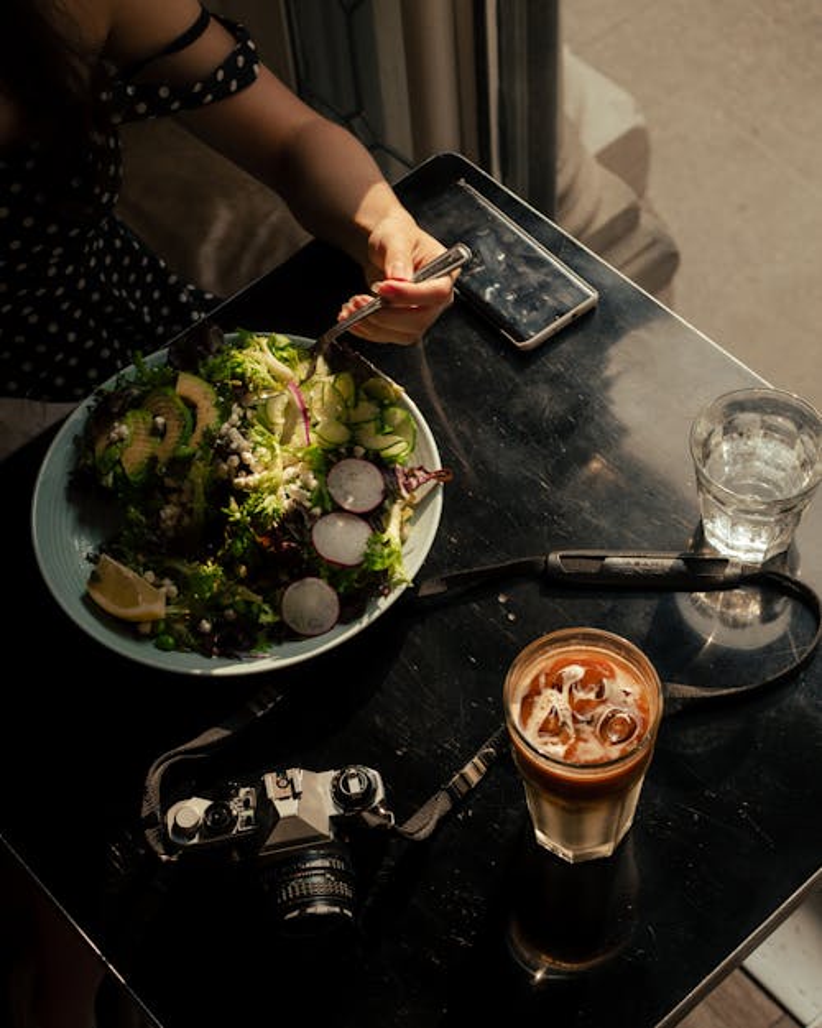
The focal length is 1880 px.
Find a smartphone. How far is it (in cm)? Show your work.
Position in the image: (508, 270)
Endpoints: (439, 196), (563, 328)
Span in pixels = √((563 - 439)² + (328 - 196)²) = 181 px
Real span ≈ 13.1 cm
Depth = focal length · real span / span in pixels = 1880 · 13.1 / 181 = 136.1 cm
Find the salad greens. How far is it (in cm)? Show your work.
Position in the image: (253, 486)
Endpoints: (83, 446), (408, 522)
Span in pixels = √((408 - 83)² + (522 - 446)²) = 334 px
Real span ≈ 22.4 cm
Depth = focal length · real span / span in pixels = 1880 · 22.4 / 334 = 126.1 cm
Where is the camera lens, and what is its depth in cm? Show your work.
Position in the image: (313, 889)
Endpoints: (275, 910), (350, 865)
Span in pixels = √((350 - 275)² + (910 - 865)²) = 87 px
Real span ≈ 5.0 cm
Depth = focal length · real span / span in pixels = 1880 · 5.0 / 87 = 108.0 cm
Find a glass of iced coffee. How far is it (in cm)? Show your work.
Position in the image: (582, 736)
Endpoints: (581, 859), (582, 629)
Span in pixels = √((582 - 581)² + (859 - 629)²) = 230 px
Real span ≈ 13.1 cm
Depth = focal length · real span / span in pixels = 1880 · 13.1 / 230 = 107.1 cm
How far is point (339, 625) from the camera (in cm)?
120.1
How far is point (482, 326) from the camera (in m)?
1.365
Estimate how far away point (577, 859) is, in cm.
112.3
